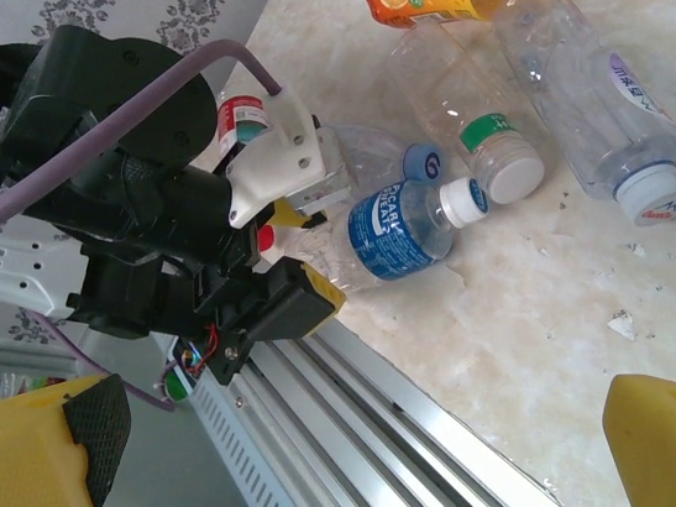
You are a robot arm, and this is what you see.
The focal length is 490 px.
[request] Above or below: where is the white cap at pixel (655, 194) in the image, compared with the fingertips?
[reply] above
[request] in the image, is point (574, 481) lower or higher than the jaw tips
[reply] lower
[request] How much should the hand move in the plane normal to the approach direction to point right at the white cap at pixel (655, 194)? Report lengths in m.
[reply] 0.143 meters to the right; 0.021 meters down
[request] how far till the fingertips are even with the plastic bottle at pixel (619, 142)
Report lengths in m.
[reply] 0.168 meters
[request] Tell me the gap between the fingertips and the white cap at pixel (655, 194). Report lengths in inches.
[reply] 8.1 inches
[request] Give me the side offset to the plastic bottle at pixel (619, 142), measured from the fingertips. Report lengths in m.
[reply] 0.131 meters to the right
